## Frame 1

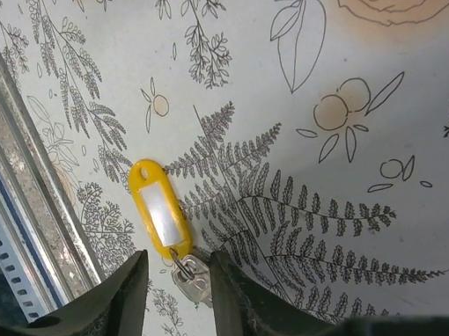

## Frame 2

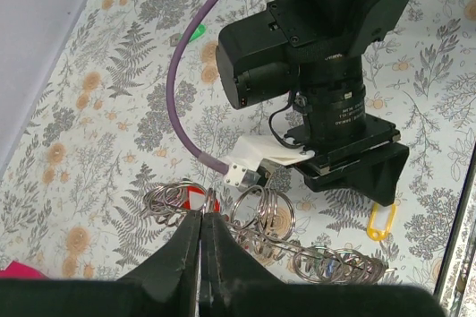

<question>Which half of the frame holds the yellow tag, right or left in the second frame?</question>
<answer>right</answer>
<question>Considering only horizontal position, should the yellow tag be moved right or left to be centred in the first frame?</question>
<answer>right</answer>
